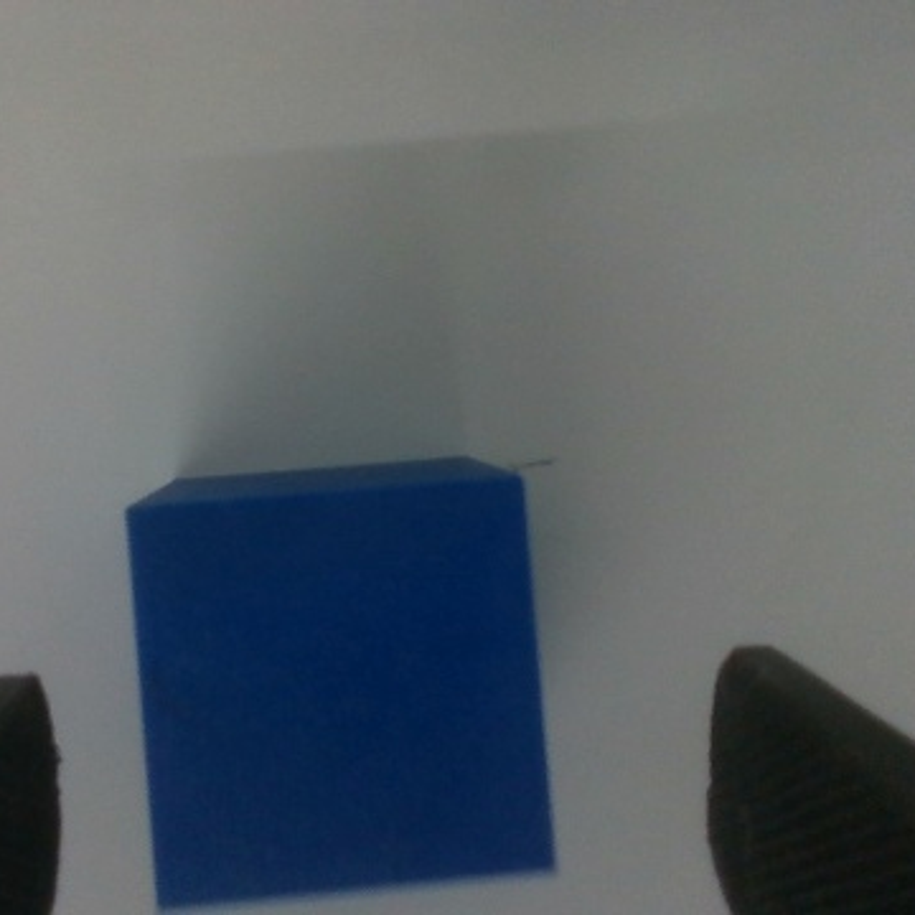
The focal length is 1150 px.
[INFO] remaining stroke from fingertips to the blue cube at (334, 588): 0.8 in
